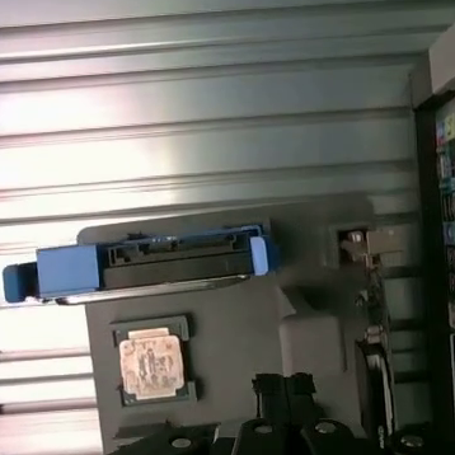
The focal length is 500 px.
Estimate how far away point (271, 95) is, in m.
0.37
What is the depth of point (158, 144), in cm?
36.8
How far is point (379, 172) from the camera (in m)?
0.37
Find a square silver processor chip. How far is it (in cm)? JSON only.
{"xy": [153, 374], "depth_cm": 34.9}
